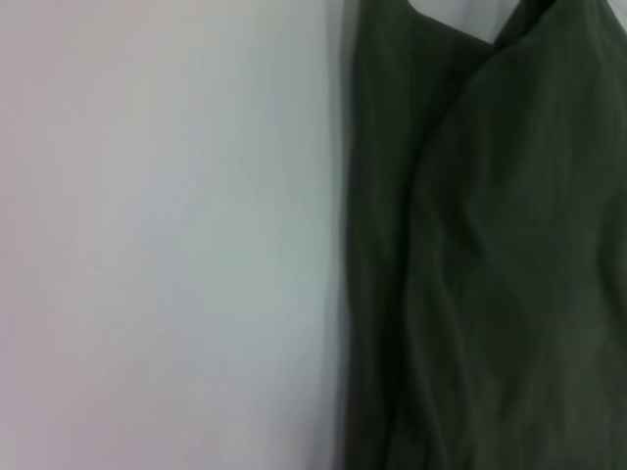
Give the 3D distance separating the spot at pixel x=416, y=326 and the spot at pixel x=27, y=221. approx 12.8 centimetres
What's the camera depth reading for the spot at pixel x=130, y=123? I'd say 17.2 centimetres.
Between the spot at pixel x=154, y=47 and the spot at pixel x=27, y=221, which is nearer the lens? The spot at pixel x=27, y=221 is nearer.
